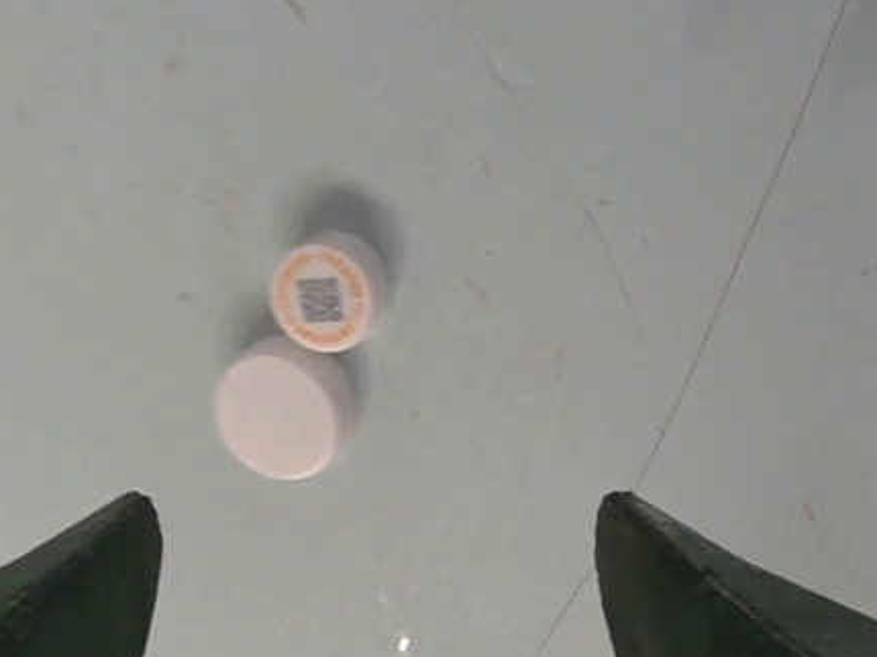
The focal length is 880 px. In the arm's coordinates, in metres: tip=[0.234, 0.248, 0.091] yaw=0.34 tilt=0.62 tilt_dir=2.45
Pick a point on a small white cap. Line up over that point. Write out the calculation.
Small white cap: pixel (284, 390)
Where the gripper would land: (498, 357)
Error right in the image ≈ -0.057 m
Error up in the image ≈ -0.011 m
Image right, in the arm's axes = (cos(yaw), sin(yaw)) = (cos(0.34), sin(0.34)) = (0.943, 0.333)
Image up, in the arm's axes = (-sin(yaw), cos(yaw)) = (-0.333, 0.943)
Move = error right * image right + error up * image up = -0.057 * (0.943, 0.333) + (-0.011) * (-0.333, 0.943) = (-0.050, -0.029) m
New position = tip + move = (0.234, 0.248) + (-0.050, -0.029) = (0.184, 0.219) m
Length of the move = sqrt((-0.050)^2 + (-0.029)^2) = 0.058 m
Lined up to begin with (within 0.02 m)? 0.058 >= 0.02, so no
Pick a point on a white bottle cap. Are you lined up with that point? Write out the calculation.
White bottle cap: pixel (331, 282)
Where the gripper would land: (498, 357)
Error right in the image ≈ -0.040 m
Error up in the image ≈ 0.021 m
Image right, in the arm's axes = (cos(yaw), sin(yaw)) = (cos(0.34), sin(0.34)) = (0.943, 0.333)
Image up, in the arm's axes = (-sin(yaw), cos(yaw)) = (-0.333, 0.943)
Move = error right * image right + error up * image up = -0.040 * (0.943, 0.333) + 0.021 * (-0.333, 0.943) = (-0.045, 0.006) m
New position = tip + move = (0.234, 0.248) + (-0.045, 0.006) = (0.189, 0.254) m
Length of the move = sqrt((-0.045)^2 + 0.006^2) = 0.045 m
Lined up (within 0.02 m)? 0.045 >= 0.02, so no
